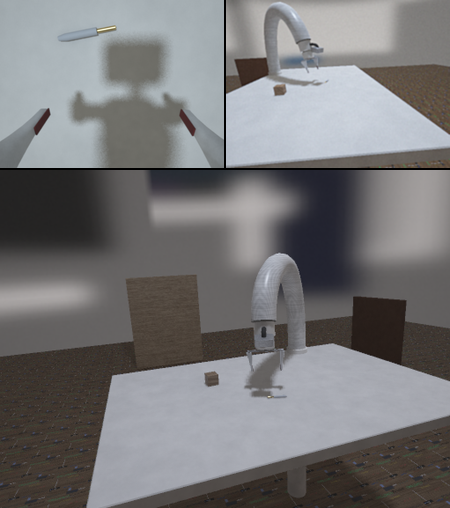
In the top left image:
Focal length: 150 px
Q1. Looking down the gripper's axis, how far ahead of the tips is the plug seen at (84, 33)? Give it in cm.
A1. 6.7

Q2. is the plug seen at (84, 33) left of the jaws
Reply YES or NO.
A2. YES

